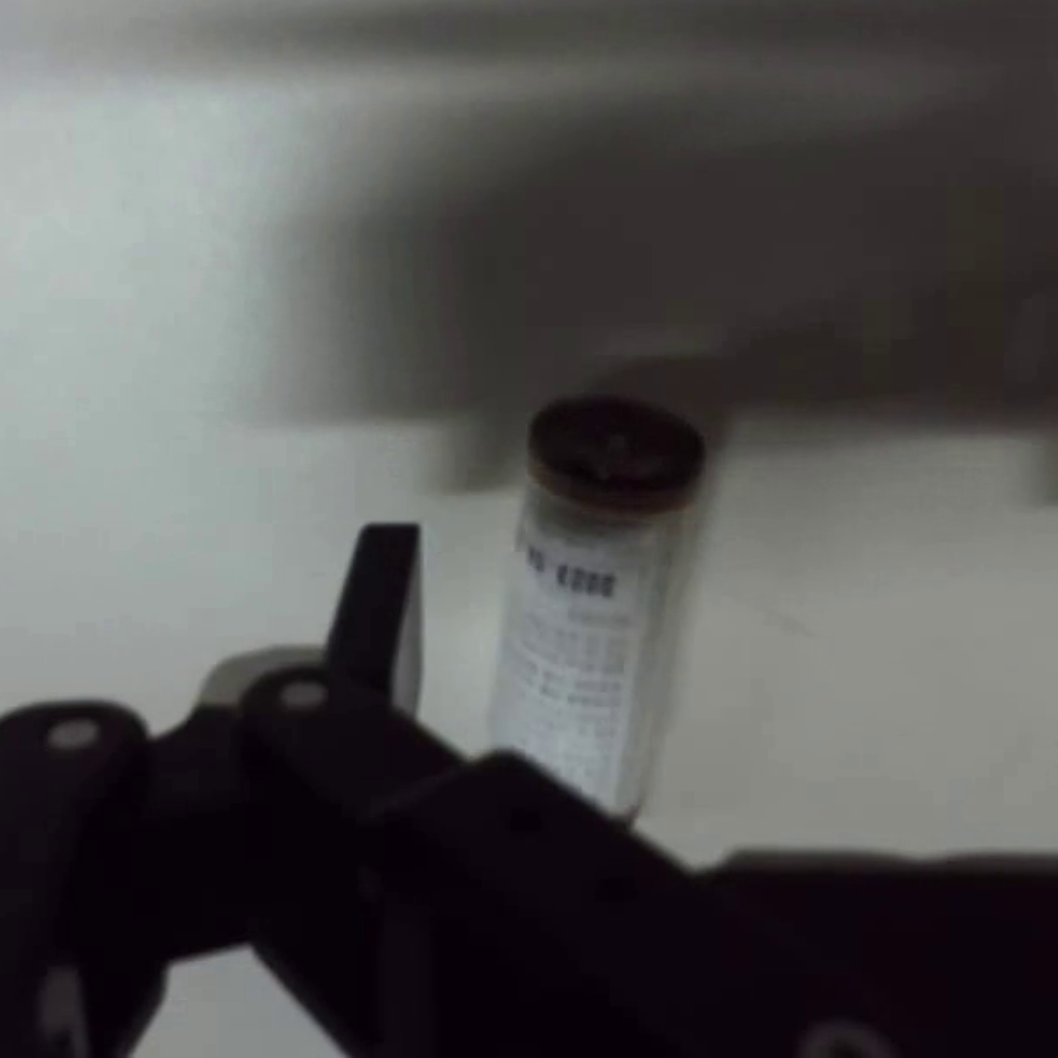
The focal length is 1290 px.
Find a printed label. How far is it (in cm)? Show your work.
Location: (566, 670)
Opposite edges: (501, 646), (647, 667)
Apparent span = √((647 − 501)² + (667 − 646)²) = 148 px
Actual span ≈ 2.1 cm
Distance from the camera = focal length × actual span ÷ apparent span = 1290 × 2.1 ÷ 148 = 18.3 cm
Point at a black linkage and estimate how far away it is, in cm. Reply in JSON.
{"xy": [542, 865], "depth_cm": 8.7}
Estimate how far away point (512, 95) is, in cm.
16.5
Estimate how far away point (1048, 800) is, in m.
0.216
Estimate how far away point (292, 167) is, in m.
0.169
